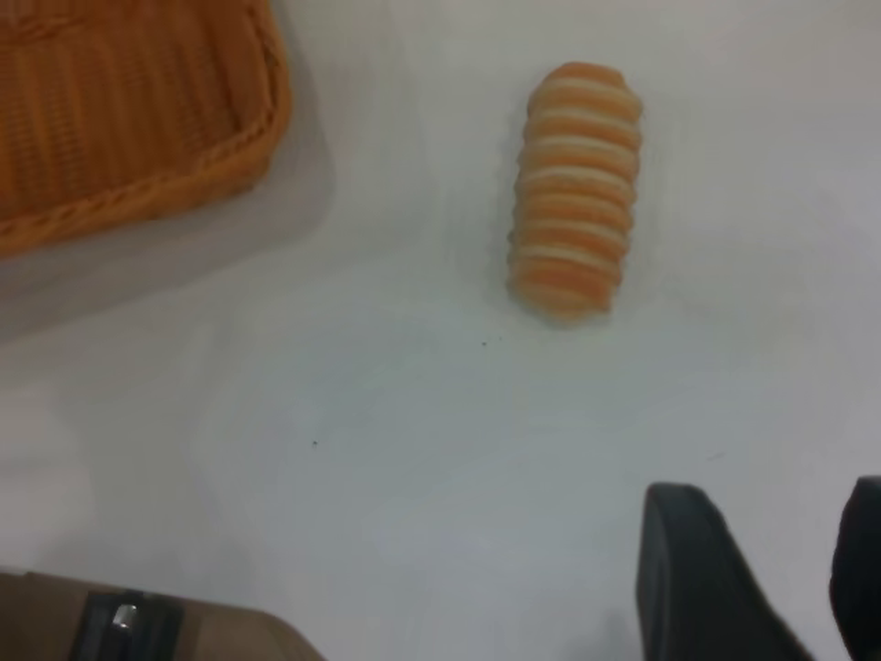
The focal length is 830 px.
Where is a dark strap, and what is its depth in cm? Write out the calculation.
Position in the image: (136, 623)
Edges: (79, 625), (181, 625)
Size in the image = 181 - 79 = 102 px
Real size ≈ 5.1 cm
Depth = focal length · real size / size in the image = 830 · 5.1 / 102 = 41.5 cm
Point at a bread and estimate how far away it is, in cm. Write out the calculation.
Position in the image: (576, 190)
Edges: (515, 185), (635, 199)
Size in the image = √((635 - 515)² + (199 - 185)²) = 121 px
Real size ≈ 6.3 cm
Depth = focal length · real size / size in the image = 830 · 6.3 / 121 = 43.2 cm
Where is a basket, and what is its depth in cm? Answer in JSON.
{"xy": [124, 109], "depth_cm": 49.8}
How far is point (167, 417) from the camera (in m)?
0.453
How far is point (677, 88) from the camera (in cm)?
49.1
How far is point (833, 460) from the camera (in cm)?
41.5
